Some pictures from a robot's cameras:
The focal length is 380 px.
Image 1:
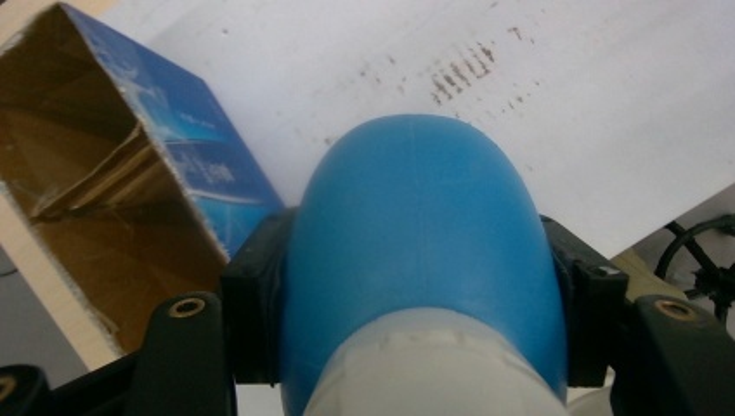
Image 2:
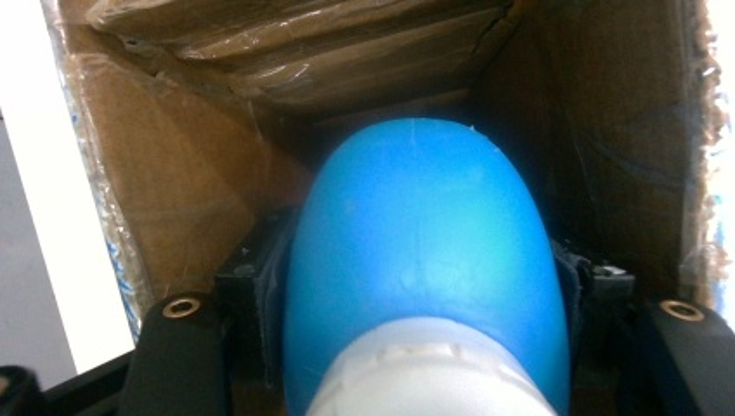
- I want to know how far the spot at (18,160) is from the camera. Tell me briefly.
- Depth: 26.2 cm.
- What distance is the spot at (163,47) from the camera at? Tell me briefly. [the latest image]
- Maybe 8.8 cm.
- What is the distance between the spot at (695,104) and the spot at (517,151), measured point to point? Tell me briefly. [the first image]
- approx 17.3 cm
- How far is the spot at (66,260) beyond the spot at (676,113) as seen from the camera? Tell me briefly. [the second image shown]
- Looks like 20.6 cm.
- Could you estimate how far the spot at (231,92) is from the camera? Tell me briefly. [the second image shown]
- Roughly 12.0 cm.
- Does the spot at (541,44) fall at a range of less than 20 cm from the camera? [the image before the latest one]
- No.
